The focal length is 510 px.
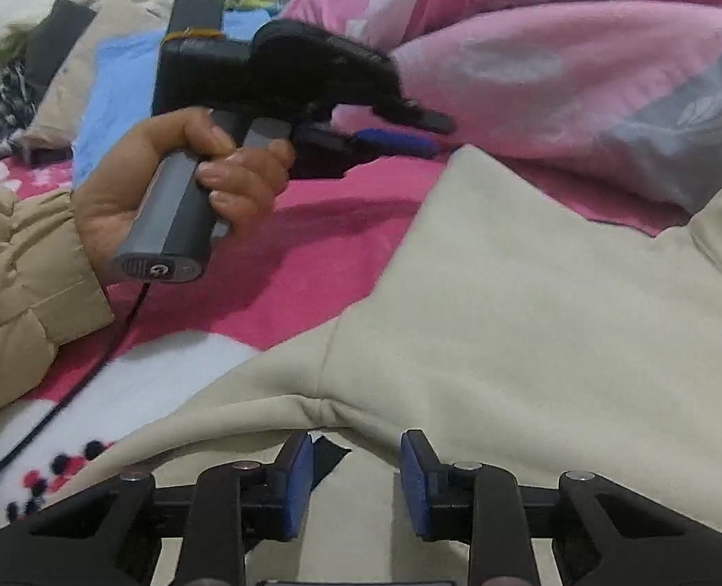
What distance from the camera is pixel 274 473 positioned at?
9.7 cm

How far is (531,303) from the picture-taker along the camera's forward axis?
0.733 feet

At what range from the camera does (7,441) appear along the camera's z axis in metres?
0.201

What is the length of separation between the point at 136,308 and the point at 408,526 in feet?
0.645

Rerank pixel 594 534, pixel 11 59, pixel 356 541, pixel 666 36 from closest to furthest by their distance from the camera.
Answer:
pixel 594 534
pixel 356 541
pixel 666 36
pixel 11 59

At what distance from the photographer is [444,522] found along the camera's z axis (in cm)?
8.9

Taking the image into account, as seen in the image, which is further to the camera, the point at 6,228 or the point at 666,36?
the point at 666,36

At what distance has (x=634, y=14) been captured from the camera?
31.6cm

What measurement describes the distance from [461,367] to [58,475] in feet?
0.579

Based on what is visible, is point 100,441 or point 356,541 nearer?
point 356,541

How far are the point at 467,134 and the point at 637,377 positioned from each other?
1.027ft

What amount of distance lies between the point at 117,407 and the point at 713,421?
25.9 cm

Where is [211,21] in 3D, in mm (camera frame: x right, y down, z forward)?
(-83, -154, 254)

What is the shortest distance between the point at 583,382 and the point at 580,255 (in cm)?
9.2

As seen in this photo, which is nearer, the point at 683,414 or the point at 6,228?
the point at 683,414

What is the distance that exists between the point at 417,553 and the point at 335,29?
20.11 inches

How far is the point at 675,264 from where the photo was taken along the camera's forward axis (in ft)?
0.867

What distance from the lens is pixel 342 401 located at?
18.5 cm

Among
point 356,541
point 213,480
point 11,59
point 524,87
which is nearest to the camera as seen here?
point 213,480

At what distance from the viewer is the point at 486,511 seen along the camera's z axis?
77mm

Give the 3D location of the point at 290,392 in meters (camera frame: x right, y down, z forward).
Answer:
(-0.027, 0.038, 0.191)

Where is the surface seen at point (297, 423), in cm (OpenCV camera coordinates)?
(-2.3, 4.7, 18.2)

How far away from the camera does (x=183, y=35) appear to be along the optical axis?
0.797ft
